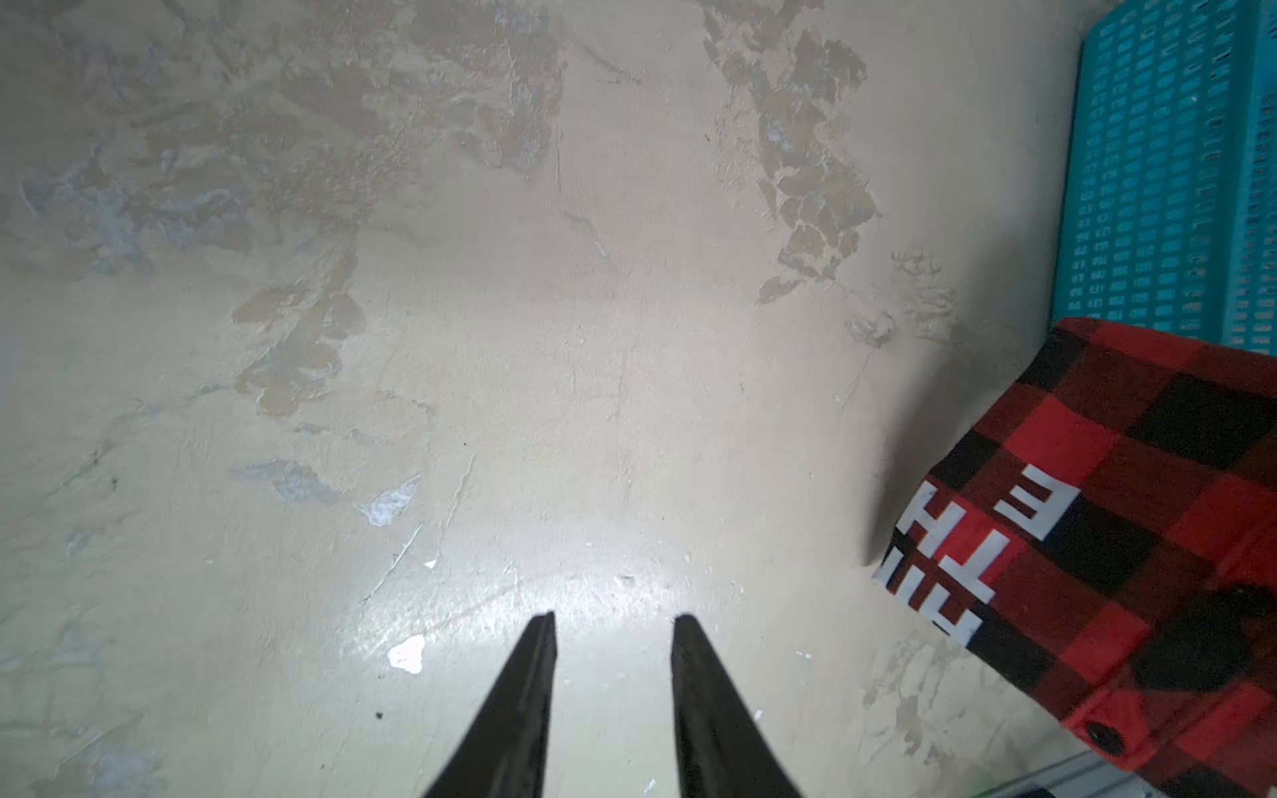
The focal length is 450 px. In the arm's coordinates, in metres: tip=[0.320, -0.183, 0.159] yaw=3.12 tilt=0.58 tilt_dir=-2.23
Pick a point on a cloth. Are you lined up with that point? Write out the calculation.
Cloth: pixel (1084, 550)
Going straight down, the gripper lands at: (507, 489)
Error right in the picture ~ 0.299 m
Error up in the picture ~ -0.038 m
Picture right, in the arm's axes = (cos(yaw), sin(yaw)) = (cos(3.12), sin(3.12)) = (-1.000, 0.022)
Picture up, in the arm's axes = (-sin(yaw), cos(yaw)) = (-0.022, -1.000)
Move = error right * picture right + error up * picture up = 0.299 * (-1.000, 0.022) + (-0.038) * (-0.022, -1.000) = (-0.298, 0.045) m
New position = tip + move = (0.320, -0.183) + (-0.298, 0.045) = (0.022, -0.138) m
Length of the move = sqrt((-0.298)**2 + 0.045**2) = 0.301 m
Lined up (within 0.02 m)? 0.301 >= 0.02, so no
